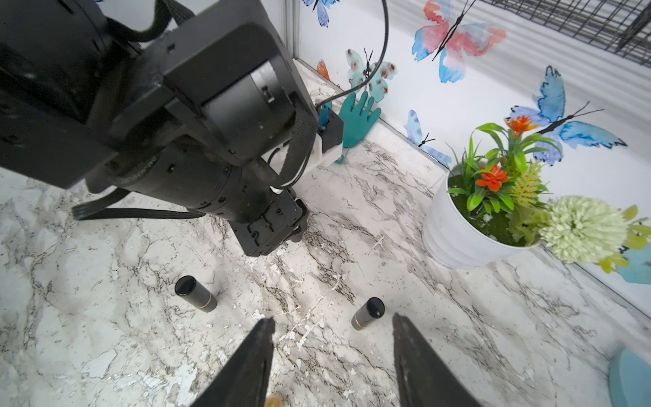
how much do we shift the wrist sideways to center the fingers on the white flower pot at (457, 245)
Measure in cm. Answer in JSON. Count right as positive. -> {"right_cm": 16.7}
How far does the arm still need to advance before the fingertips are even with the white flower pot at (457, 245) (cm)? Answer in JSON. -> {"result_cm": 18.0}
